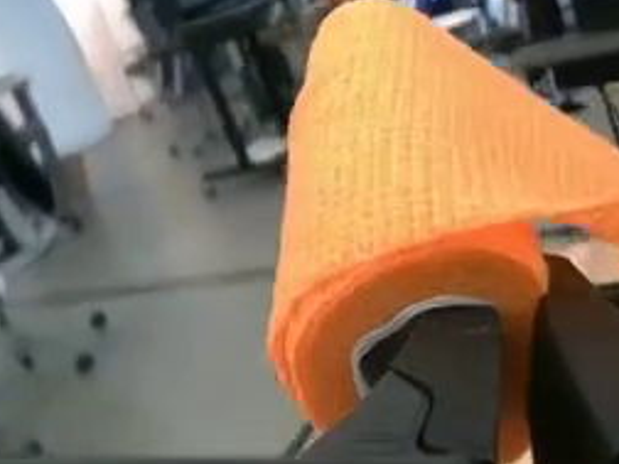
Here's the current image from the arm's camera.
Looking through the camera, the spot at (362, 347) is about 0.1 metres away.
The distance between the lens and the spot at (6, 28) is 5.1 metres.
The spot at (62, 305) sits 4.1 metres from the camera.
